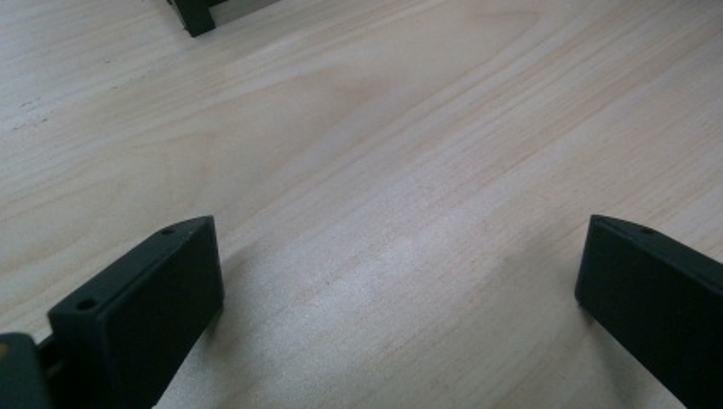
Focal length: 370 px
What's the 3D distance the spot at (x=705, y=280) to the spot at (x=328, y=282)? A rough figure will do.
8 cm
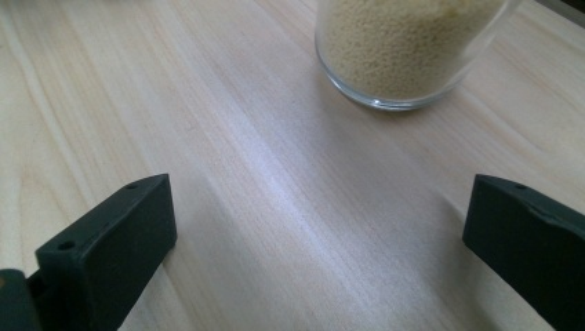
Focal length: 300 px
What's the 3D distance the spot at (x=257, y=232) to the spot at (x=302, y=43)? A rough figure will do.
13 cm
